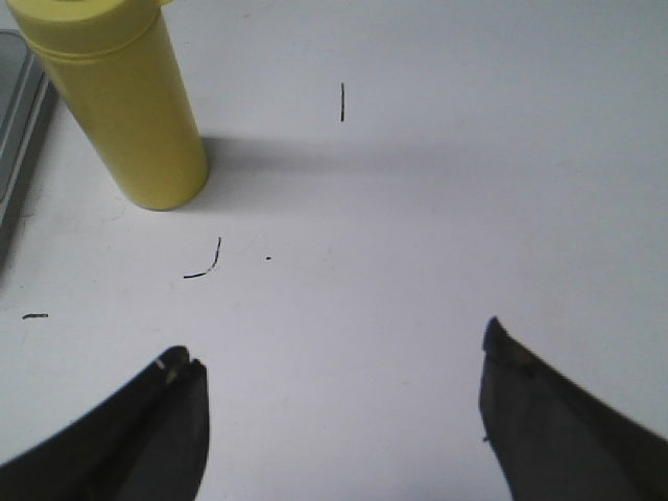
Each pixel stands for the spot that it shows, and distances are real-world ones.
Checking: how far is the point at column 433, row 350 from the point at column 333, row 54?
Just about 25.5 cm.
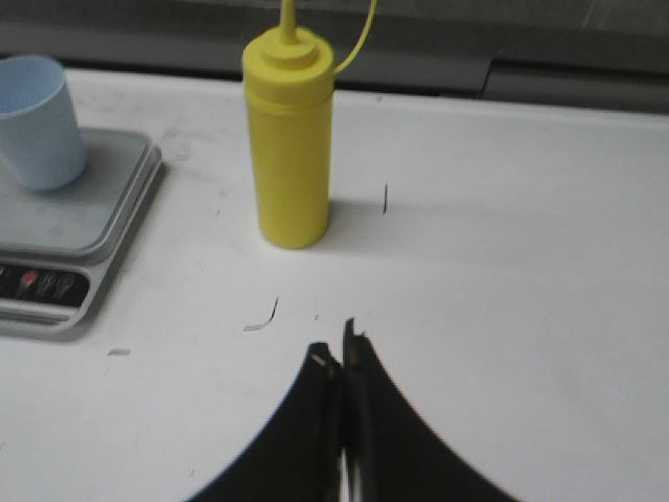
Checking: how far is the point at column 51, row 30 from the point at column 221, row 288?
Just about 38.6 cm.
